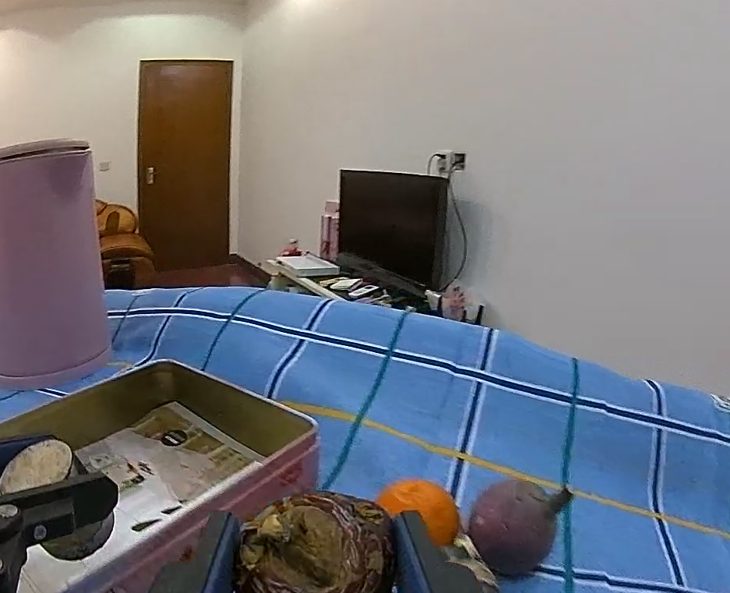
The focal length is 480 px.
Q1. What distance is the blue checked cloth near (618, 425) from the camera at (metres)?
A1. About 0.319 metres.

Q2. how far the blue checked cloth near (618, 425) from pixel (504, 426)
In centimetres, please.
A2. About 9.2 centimetres.

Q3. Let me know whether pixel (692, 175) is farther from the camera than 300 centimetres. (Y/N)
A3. N.

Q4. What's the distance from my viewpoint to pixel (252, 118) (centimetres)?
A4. About 389.2 centimetres.

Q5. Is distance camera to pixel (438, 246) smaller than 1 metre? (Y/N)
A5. N.

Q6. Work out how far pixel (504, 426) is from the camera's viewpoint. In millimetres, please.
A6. About 335 millimetres.

